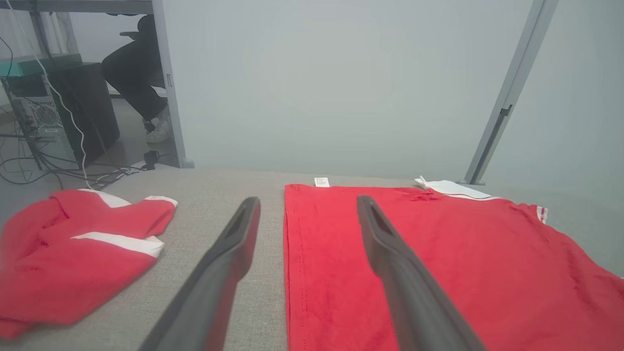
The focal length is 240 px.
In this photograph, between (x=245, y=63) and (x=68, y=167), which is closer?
(x=245, y=63)

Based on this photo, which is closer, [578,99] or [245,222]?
[245,222]

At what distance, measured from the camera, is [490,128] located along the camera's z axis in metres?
0.763

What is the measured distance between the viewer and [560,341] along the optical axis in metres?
0.213

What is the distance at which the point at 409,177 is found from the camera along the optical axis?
2.762ft

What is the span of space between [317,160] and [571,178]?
36.53 inches

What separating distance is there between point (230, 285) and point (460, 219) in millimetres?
398

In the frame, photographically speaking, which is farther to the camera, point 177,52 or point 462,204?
point 177,52

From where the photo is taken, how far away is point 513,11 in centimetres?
62.2

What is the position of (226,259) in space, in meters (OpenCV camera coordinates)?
(-0.026, 0.026, 0.073)

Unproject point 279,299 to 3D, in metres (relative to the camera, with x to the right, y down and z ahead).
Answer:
(-0.032, 0.124, 0.238)

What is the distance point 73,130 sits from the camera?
1101 millimetres

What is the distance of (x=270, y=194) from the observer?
0.414 meters

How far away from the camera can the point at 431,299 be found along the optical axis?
0.192 ft

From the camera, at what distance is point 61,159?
3.585 feet

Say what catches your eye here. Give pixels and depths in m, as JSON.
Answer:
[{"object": "garment", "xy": [443, 260], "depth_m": 0.293}]

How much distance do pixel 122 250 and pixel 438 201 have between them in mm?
459

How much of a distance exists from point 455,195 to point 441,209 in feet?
0.281
